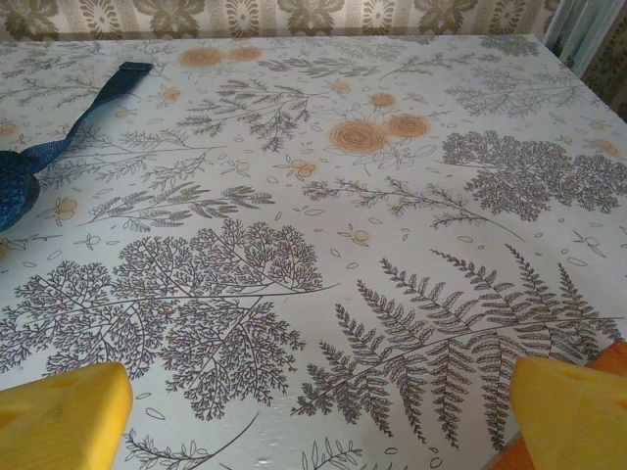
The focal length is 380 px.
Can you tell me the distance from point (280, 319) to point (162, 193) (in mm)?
115

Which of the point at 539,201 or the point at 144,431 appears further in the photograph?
the point at 539,201

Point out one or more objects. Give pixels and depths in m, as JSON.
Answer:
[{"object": "navy strap", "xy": [88, 113], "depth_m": 0.279}]

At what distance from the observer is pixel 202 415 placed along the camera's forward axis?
0.504 ft

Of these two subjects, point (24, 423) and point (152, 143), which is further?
point (152, 143)

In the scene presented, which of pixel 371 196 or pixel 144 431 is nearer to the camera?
pixel 144 431

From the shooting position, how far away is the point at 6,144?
0.26 metres

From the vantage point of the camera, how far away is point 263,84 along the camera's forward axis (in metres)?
0.32

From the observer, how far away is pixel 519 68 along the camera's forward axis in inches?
13.79

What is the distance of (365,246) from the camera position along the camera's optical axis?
21.1cm

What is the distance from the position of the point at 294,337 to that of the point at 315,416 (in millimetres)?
36

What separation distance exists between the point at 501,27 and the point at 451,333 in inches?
15.38

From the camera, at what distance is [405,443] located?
0.487ft

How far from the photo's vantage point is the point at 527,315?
0.608 feet

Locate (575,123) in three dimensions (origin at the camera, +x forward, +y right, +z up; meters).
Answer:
(0.294, 0.201, 0.086)

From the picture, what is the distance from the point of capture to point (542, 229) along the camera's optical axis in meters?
0.22

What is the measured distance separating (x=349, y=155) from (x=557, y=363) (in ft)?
0.65

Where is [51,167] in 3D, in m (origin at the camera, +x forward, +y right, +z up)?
(0.249, -0.174, 0.044)
